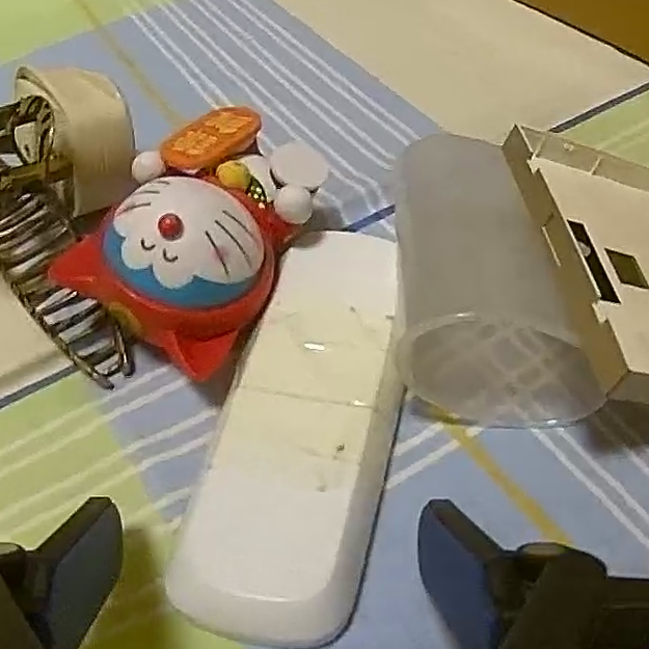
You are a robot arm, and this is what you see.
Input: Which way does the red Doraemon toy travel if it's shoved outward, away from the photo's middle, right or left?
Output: Left.
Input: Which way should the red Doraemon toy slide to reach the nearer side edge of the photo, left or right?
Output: Left.
